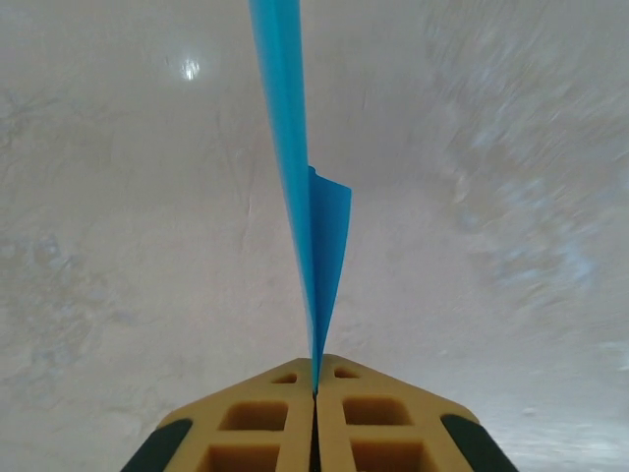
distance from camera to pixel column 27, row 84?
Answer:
About 27.5 centimetres.
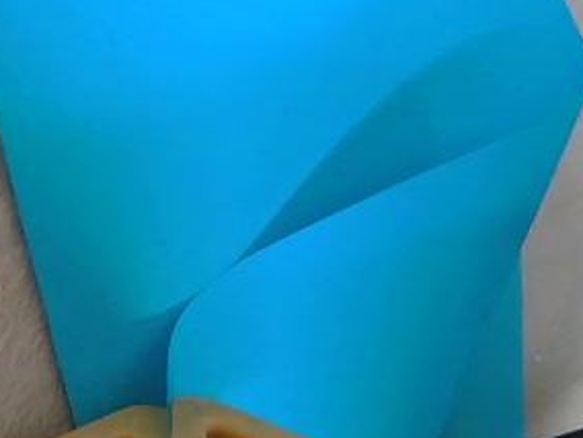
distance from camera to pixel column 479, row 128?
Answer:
About 14.4 centimetres.
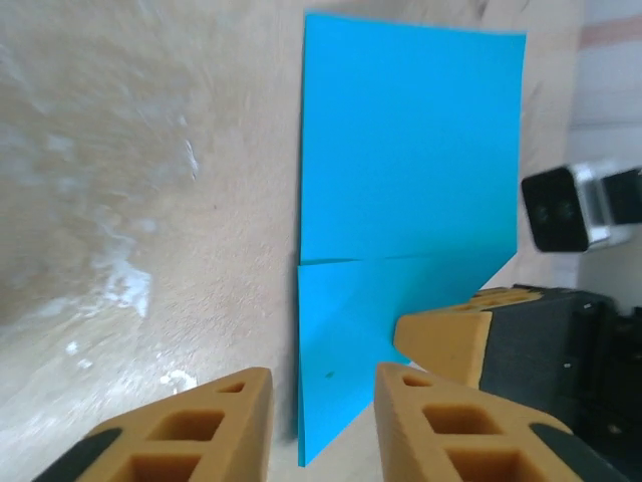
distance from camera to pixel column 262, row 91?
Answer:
About 14.5 centimetres.
